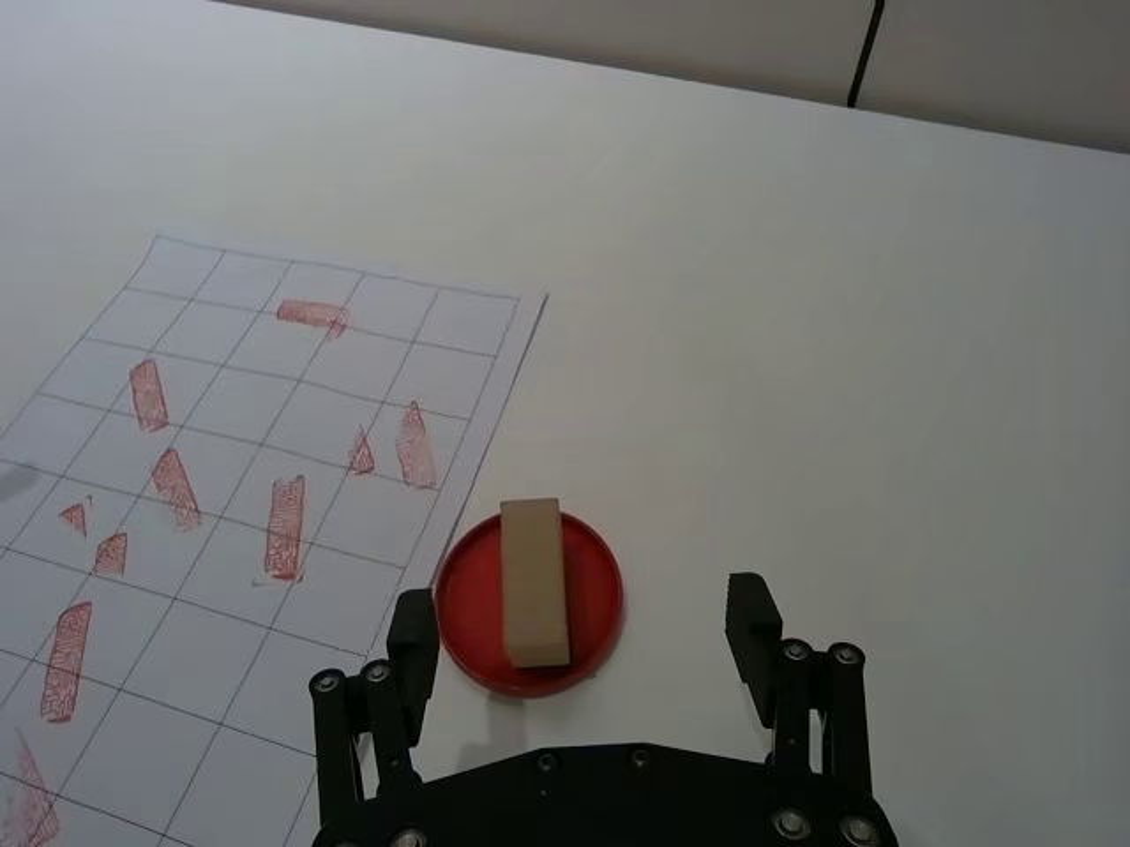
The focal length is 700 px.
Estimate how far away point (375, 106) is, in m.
0.386
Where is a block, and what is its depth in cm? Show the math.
Position in the image: (535, 613)
Opposite edges: (529, 499), (537, 665)
Span in the image = sqrt((537 - 529)^2 + (665 - 499)^2) = 166 px
Real span: about 5.0 cm
Distance = focal length * real span / span in the image = 700 * 5.0 / 166 = 21.1 cm
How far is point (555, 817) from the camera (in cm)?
10.3
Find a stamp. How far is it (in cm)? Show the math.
Position in the image: (60, 683)
Opposite edges: (54, 723), (76, 604)
Span in the image = sqrt((76 - 54)^2 + (723 - 604)^2) = 121 px
Real span: about 4.0 cm
Distance = focal length * real span / span in the image = 700 * 4.0 / 121 = 23.1 cm
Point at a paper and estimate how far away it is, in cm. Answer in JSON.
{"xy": [244, 459], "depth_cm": 28.1}
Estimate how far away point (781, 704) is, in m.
0.142
